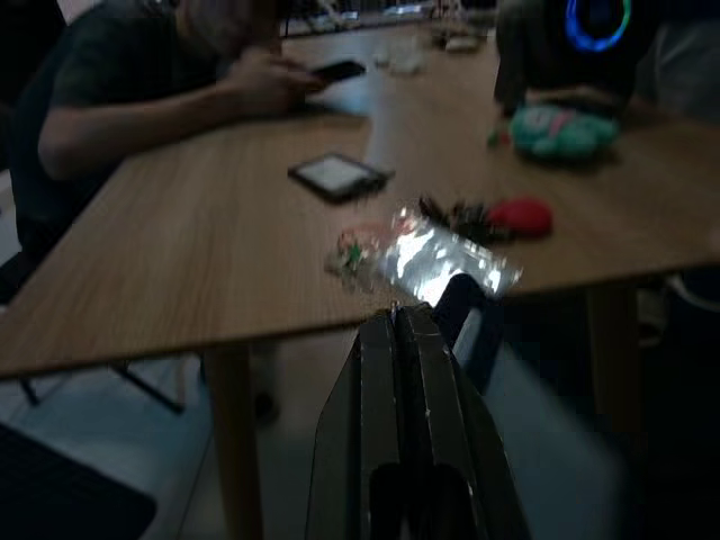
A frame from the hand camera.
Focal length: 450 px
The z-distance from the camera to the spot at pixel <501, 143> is 526 mm.
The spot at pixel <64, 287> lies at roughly 386 mm from the camera.
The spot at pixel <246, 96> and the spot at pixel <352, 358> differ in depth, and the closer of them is the spot at pixel <352, 358>.
